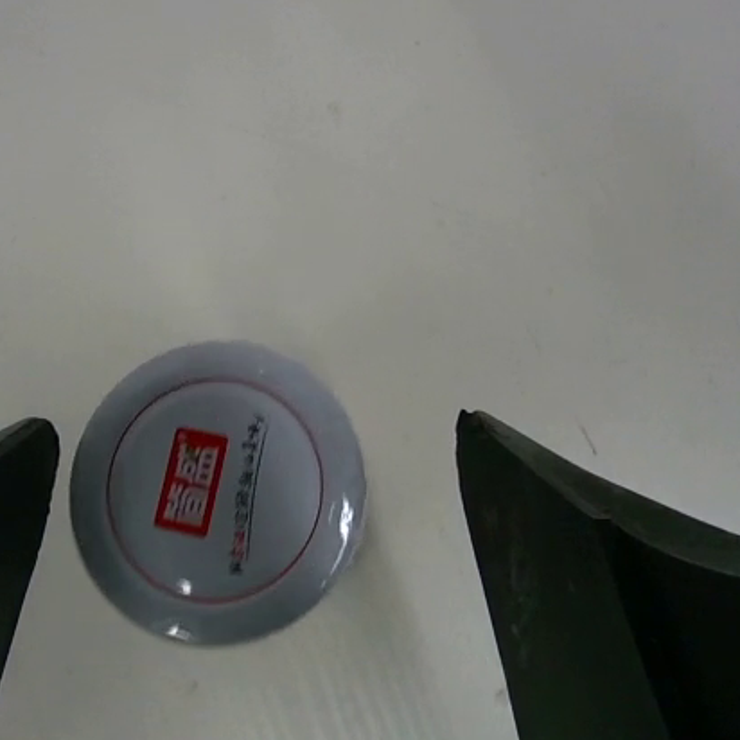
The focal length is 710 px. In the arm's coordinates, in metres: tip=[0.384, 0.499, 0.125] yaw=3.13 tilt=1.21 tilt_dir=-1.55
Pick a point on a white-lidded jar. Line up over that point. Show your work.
White-lidded jar: at (220, 489)
Spot straight below the gripper: (255, 431)
Offset right in the picture ~ -0.006 m
Offset up in the picture ~ -0.012 m
Picture right, in the arm's axes = (cos(yaw), sin(yaw)) = (cos(3.13), sin(3.13)) = (-1.000, 0.012)
Picture up, in the arm's axes = (-sin(yaw), cos(yaw)) = (-0.012, -1.000)
Move = offset right * picture right + offset up * picture up = -0.006 * (-1.000, 0.012) + (-0.012) * (-0.012, -1.000) = (0.006, 0.012) m
Goal = tip + move = (0.384, 0.499) + (0.006, 0.012) = (0.390, 0.511) m
Length of the move = sqrt(0.006**2 + 0.012**2) = 0.013 m
Lined up before moving (within 0.02 m)? 0.013 < 0.02, so yes
